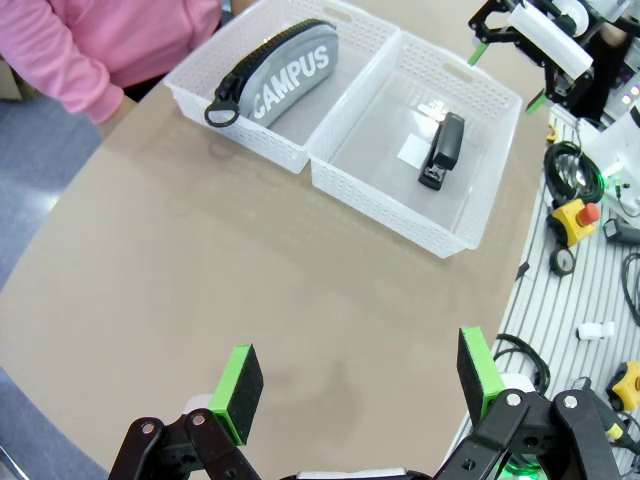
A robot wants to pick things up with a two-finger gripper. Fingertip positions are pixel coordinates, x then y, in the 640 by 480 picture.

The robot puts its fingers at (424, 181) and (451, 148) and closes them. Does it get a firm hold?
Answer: No

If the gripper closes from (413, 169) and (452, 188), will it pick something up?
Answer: No

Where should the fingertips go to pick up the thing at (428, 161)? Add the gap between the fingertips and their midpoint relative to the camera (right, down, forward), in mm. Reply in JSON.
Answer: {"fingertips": [[423, 144], [460, 158]], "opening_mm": 57, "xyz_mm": [168, -132, 476]}

